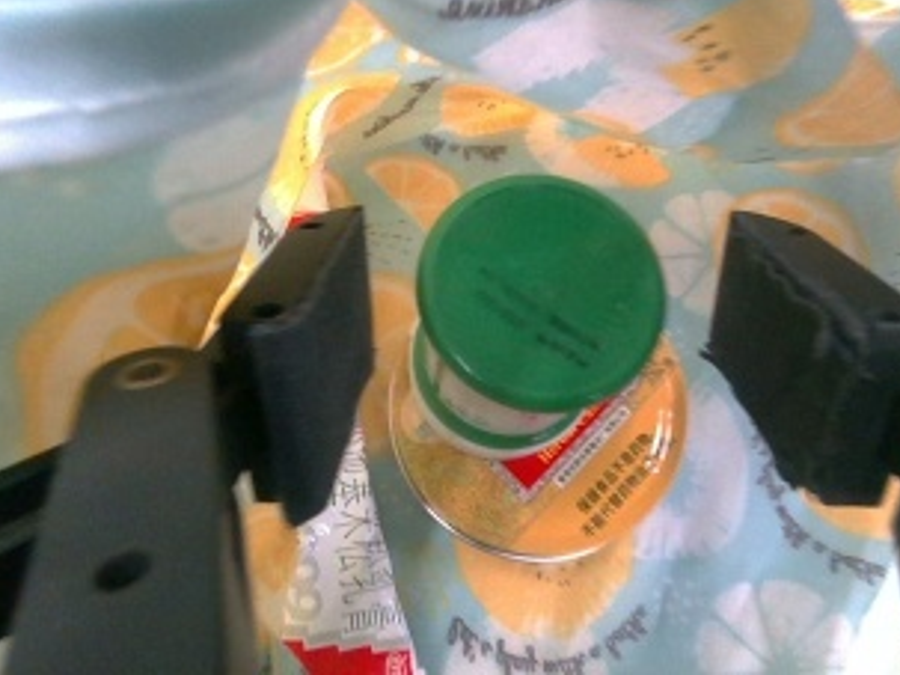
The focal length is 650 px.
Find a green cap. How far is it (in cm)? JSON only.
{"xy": [539, 266], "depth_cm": 10.5}
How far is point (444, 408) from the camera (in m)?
0.128
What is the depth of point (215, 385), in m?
0.075
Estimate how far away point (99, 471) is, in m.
0.061
